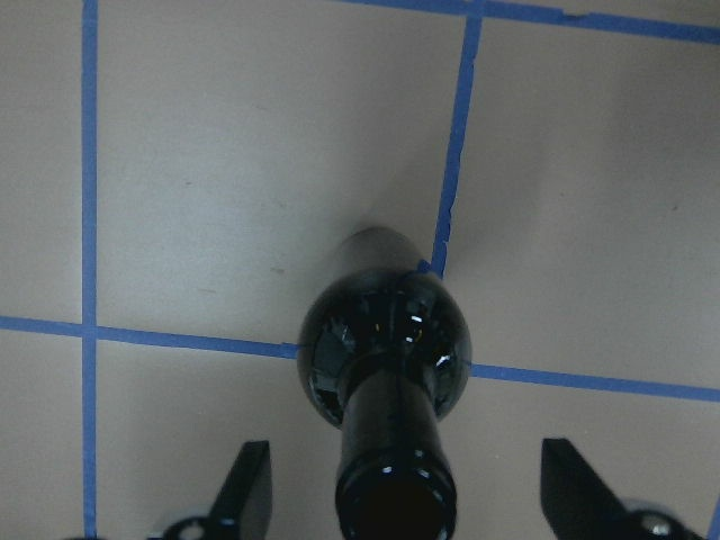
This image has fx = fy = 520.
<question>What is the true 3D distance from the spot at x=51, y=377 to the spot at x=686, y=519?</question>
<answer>Between the spot at x=51, y=377 and the spot at x=686, y=519, the distance is 49.4 centimeters.</answer>
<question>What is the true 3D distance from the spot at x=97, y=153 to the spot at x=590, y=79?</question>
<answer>Between the spot at x=97, y=153 and the spot at x=590, y=79, the distance is 32.5 centimeters.</answer>
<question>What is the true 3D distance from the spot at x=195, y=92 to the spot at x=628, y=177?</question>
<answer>Between the spot at x=195, y=92 and the spot at x=628, y=177, the distance is 28.9 centimeters.</answer>
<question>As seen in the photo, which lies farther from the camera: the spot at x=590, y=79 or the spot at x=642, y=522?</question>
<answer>From the camera's viewpoint, the farther of the spot at x=590, y=79 and the spot at x=642, y=522 is the spot at x=590, y=79.</answer>
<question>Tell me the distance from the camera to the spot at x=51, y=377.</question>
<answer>The distance between the lens and the spot at x=51, y=377 is 38.2 centimeters.</answer>
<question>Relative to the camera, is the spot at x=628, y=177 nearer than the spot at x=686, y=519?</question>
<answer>yes</answer>
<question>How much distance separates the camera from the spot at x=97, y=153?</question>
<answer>In camera coordinates, the spot at x=97, y=153 has a depth of 34.6 centimeters.</answer>
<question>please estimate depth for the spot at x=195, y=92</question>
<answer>Seen from the camera, the spot at x=195, y=92 lies at a depth of 33.7 centimeters.</answer>
